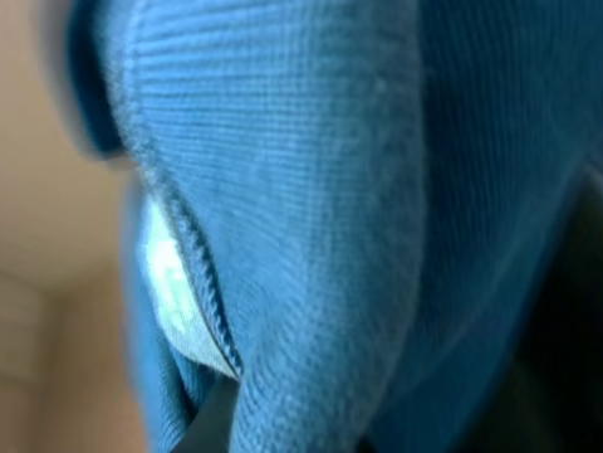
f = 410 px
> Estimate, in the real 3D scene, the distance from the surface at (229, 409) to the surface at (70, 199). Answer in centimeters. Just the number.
38.7
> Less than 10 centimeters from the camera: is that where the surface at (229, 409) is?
Yes
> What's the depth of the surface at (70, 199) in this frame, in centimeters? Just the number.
38.3
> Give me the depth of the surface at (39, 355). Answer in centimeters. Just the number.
44.8
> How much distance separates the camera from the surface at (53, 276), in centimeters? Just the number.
47.7
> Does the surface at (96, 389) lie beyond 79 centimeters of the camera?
No
